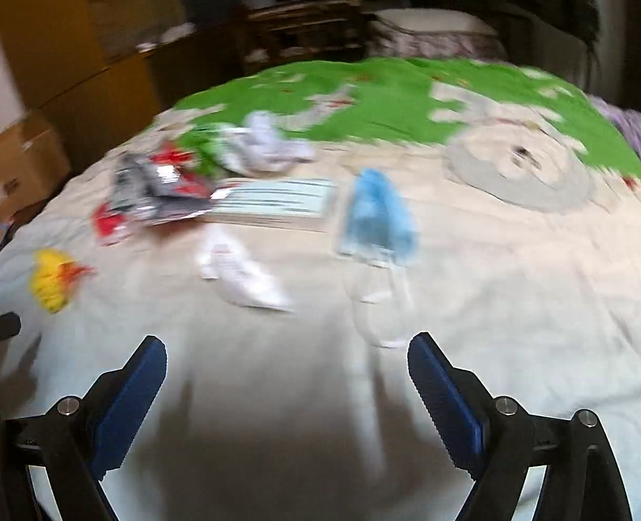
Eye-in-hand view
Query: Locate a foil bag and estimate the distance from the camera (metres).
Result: 159,192, 0.23 m
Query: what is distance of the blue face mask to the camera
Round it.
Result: Around 0.20 m
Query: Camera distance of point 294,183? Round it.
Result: Around 0.25 m
